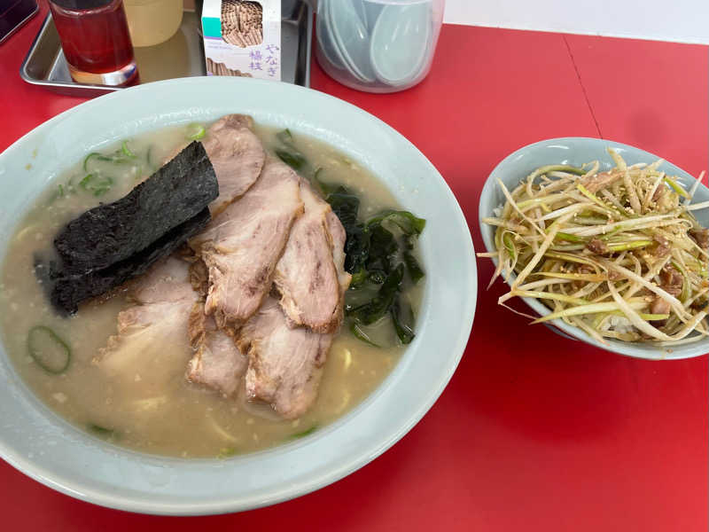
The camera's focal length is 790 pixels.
Looking at this photo, what's the depth of the spot at (410, 182)?
(A) 8.0 in (B) 15.8 in
Answer: (B)
Estimate, in the real 3D scene, the distance from the nori seaweed sheet at (139, 214) to the spot at (19, 168).
(A) 5.1 in (B) 2.7 in
Answer: (B)
What is the distance between the camera and the nori seaweed sheet at (139, 214)?
(A) 9.8 in (B) 19.8 in (C) 13.9 in
Answer: (C)
From the viewpoint of this shot, is the sliced green onion at (48, 349) under 7 in away?
(A) No (B) Yes
Answer: (A)
For this image, determine the depth of the spot at (19, 168).
(A) 14.6 in (B) 23.2 in (C) 36.7 in (D) 58.0 in
Answer: (A)
